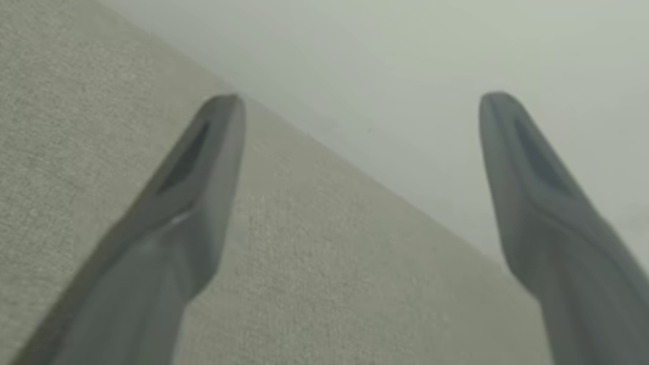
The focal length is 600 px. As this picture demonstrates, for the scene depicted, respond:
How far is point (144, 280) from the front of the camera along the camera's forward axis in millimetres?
78

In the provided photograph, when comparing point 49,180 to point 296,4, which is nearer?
point 49,180

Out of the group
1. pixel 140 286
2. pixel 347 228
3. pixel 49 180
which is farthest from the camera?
pixel 347 228

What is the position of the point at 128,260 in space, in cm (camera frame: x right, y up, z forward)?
(-2.4, -0.9, 7.9)

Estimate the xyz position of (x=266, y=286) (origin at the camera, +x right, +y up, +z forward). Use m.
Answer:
(-0.031, -0.055, 0.344)

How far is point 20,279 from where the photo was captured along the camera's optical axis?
9.88 inches

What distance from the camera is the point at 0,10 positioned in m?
0.340

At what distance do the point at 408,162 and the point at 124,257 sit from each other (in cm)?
67.5

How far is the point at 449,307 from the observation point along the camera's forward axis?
474mm

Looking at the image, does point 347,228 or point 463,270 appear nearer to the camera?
point 347,228

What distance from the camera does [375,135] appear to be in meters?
0.709

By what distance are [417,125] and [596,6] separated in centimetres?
24.4

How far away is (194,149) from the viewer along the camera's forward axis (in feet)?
0.313

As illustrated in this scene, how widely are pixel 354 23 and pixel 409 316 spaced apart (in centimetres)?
31.7

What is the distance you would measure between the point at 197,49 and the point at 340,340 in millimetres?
373

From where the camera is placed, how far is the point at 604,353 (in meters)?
0.063

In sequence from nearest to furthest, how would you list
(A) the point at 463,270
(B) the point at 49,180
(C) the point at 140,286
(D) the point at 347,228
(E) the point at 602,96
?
(C) the point at 140,286 → (B) the point at 49,180 → (D) the point at 347,228 → (A) the point at 463,270 → (E) the point at 602,96

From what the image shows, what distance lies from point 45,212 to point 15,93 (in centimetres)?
7.2

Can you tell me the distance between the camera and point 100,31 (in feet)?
1.307

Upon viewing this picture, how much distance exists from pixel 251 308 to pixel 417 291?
16.5 cm

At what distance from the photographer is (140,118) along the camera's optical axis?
0.360m

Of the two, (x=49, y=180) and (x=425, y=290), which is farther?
(x=425, y=290)

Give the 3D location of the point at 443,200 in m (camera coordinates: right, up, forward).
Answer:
(0.155, -0.023, 0.787)
